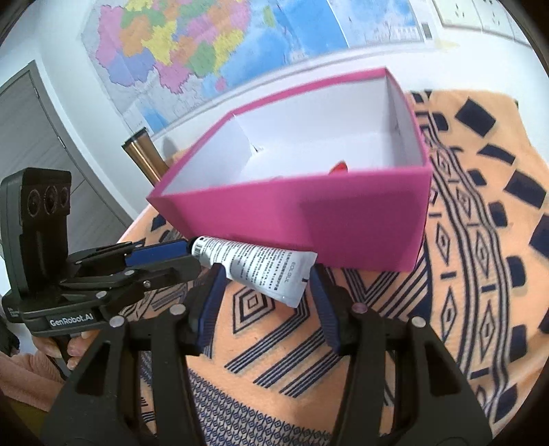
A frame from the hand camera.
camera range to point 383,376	4 centimeters
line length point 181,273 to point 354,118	32 centimeters
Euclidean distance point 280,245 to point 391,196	11 centimeters
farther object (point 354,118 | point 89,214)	point 89,214
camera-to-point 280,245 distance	19 centimeters
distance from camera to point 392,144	25 centimeters
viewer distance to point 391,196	10 centimeters
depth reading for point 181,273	13 centimeters
